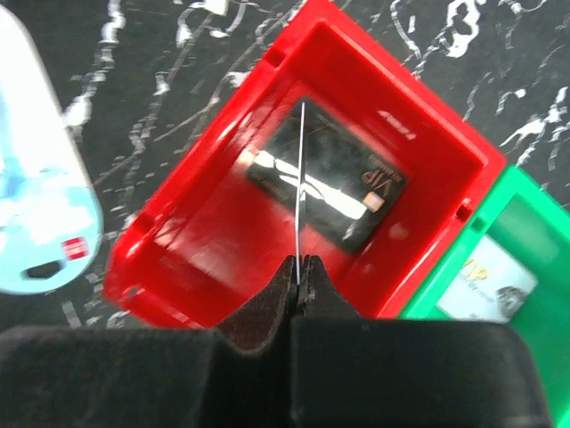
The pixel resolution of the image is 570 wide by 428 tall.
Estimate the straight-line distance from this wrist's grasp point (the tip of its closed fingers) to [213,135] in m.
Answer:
0.064

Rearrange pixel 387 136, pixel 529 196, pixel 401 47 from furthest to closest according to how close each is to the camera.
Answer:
pixel 401 47 → pixel 387 136 → pixel 529 196

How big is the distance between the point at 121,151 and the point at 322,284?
17.8 cm

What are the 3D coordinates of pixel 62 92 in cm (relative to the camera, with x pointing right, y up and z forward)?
(-12.7, 7.0, 23.4)

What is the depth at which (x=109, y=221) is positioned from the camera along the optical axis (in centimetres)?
24.1

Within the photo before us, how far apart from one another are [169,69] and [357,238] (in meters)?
0.153

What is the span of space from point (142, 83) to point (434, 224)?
0.608 ft

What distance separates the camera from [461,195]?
0.177 meters

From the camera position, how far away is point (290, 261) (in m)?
0.135

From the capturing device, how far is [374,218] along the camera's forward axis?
0.800 feet

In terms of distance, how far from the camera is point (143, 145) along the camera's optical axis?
9.43 inches

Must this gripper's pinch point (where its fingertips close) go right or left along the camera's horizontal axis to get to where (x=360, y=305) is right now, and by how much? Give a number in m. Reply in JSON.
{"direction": "right", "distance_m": 0.034}

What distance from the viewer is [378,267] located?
0.698 feet

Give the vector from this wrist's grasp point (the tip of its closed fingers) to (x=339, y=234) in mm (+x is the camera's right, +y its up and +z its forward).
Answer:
(29, 6, 95)

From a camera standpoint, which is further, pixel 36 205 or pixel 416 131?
pixel 36 205

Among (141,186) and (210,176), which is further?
(141,186)

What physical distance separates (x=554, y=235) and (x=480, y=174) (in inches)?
2.24

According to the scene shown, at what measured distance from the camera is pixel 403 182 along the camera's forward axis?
24.1cm

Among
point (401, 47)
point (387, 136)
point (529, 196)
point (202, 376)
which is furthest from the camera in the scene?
point (401, 47)

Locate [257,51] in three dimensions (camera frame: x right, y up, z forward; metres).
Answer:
(-0.016, 0.100, 0.240)

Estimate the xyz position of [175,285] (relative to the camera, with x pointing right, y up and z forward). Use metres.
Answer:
(-0.062, -0.041, 0.227)

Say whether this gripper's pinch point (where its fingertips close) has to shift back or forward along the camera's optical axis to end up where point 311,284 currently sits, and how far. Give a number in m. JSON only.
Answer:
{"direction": "back", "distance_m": 0.041}

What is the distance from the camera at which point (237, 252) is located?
0.245 m

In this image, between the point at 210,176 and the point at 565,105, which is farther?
the point at 565,105

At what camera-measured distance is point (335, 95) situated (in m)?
0.225

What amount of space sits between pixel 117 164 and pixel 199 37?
0.091 m

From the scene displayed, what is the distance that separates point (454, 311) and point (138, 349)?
264mm
